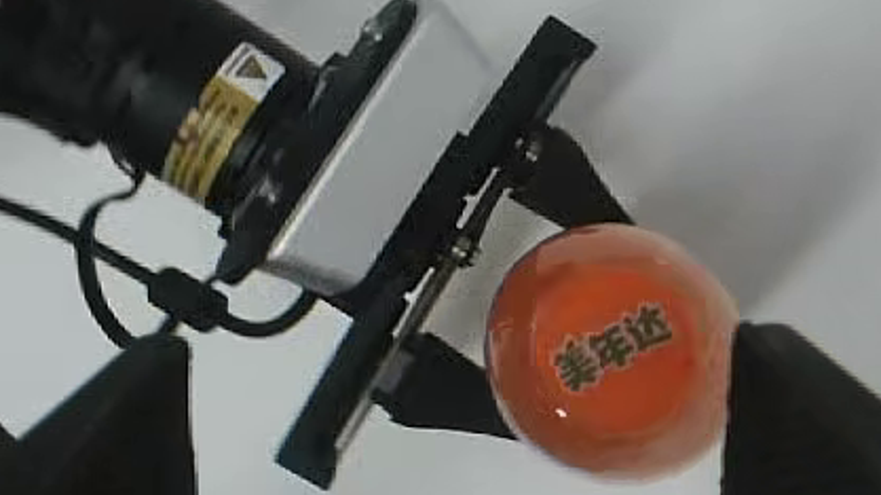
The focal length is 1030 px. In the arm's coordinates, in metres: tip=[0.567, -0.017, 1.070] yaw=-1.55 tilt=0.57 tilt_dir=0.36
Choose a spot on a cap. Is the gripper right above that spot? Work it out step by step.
Cap: at (611, 350)
Where the gripper would land: (535, 372)
Gap right in the image: about 0.014 m
Gap up in the image: about 0.004 m
Image right, in the arm's axes = (cos(yaw), sin(yaw)) = (cos(-1.55), sin(-1.55)) = (0.021, -1.000)
Image up, in the arm's axes = (-sin(yaw), cos(yaw)) = (1.000, 0.021)
Move = gap right * image right + gap up * image up = 0.014 * (0.021, -1.000) + 0.004 * (1.000, 0.021) = (0.004, -0.014) m
Goal = tip + move = (0.567, -0.017) + (0.004, -0.014) = (0.571, -0.031) m
Distance to move = sqrt(0.004^2 + (-0.014)^2) = 0.015 m
Lined up (within 0.02 m)? 0.015 < 0.02, so yes
